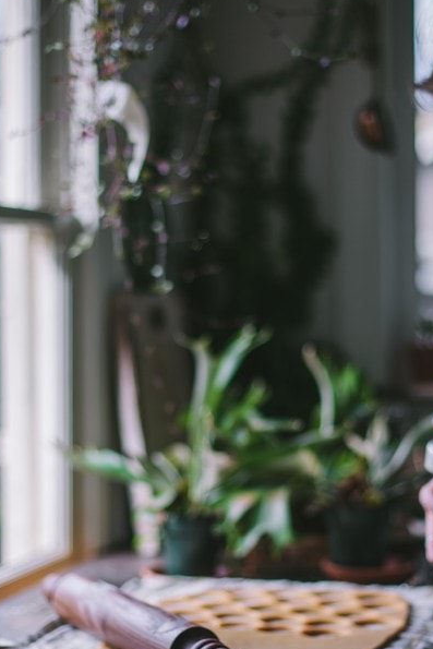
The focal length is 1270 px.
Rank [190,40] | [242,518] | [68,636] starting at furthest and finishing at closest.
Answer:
[190,40]
[242,518]
[68,636]

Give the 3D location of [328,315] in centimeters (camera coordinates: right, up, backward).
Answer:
(32, 2, -365)

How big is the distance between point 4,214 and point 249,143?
1.35m

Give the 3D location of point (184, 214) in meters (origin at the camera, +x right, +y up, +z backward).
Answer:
(-0.09, 0.30, -3.50)

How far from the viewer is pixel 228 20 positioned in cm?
362

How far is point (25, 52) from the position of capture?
2511 millimetres

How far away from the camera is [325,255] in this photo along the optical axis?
11.7 feet

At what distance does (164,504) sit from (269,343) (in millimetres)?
1137

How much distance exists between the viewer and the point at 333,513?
2.39 meters

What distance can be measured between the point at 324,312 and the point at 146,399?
1000 millimetres

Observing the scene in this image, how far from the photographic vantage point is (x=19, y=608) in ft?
7.18

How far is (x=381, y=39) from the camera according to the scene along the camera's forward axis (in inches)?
143

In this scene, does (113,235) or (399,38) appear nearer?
(113,235)

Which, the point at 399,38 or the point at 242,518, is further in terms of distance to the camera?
the point at 399,38

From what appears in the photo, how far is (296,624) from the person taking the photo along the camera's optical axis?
1.77 meters

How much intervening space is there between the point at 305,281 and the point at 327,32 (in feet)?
2.23

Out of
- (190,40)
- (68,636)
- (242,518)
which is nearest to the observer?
(68,636)

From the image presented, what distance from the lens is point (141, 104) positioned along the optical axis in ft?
6.55

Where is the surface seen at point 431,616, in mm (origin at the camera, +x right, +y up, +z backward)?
(317, -431, -1849)

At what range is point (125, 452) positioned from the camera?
9.00ft

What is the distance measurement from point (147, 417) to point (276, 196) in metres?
1.02

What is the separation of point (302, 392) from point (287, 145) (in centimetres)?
70

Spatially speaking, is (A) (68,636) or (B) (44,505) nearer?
(A) (68,636)
